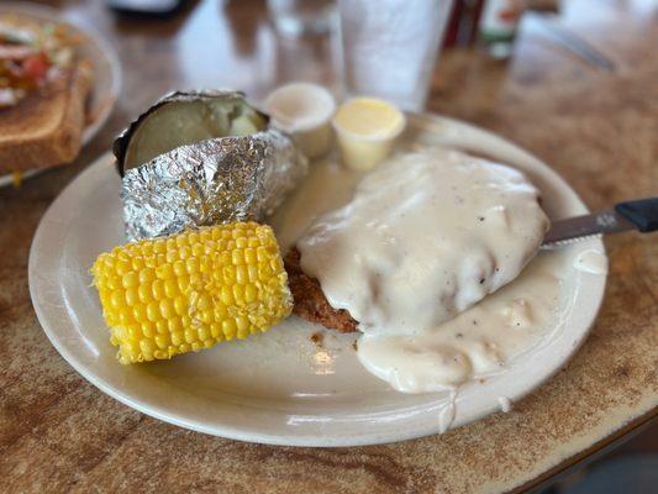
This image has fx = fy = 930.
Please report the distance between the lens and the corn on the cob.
Around 18 inches.
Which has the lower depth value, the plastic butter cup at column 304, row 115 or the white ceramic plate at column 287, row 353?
The white ceramic plate.
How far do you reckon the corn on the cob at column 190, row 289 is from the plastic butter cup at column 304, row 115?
Around 7 inches.
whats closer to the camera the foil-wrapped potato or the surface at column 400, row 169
The foil-wrapped potato.
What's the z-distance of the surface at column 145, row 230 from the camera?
Around 19 inches.
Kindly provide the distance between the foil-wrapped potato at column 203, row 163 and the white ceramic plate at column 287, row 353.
Around 4 inches.
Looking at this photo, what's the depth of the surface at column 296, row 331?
Around 19 inches.
